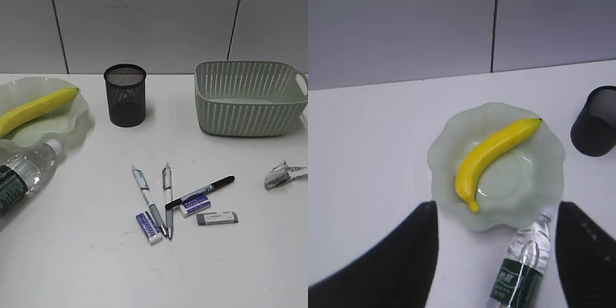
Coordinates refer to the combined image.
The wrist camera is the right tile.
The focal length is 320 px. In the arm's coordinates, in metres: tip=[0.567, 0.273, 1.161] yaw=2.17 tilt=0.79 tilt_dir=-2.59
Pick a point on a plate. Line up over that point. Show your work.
Plate: at (496, 166)
Spot straight below the gripper: (478, 271)
Offset right in the picture ≈ 0.028 m
Offset up in the picture ≈ 0.166 m
Picture right, in the arm's axes = (cos(yaw), sin(yaw)) = (cos(2.17), sin(2.17)) = (-0.564, 0.826)
Picture up, in the arm's axes = (-sin(yaw), cos(yaw)) = (-0.826, -0.564)
Move = offset right × picture right + offset up × picture up = 0.028 × (-0.564, 0.826) + 0.166 × (-0.826, -0.564) = (-0.153, -0.070) m
Goal = tip + move = (0.567, 0.273) + (-0.153, -0.070) = (0.414, 0.203) m
Length of the move = √((-0.153)² + (-0.070)²) = 0.168 m
Lined up to begin with (within 0.02 m)? 0.168 ≥ 0.02, so no
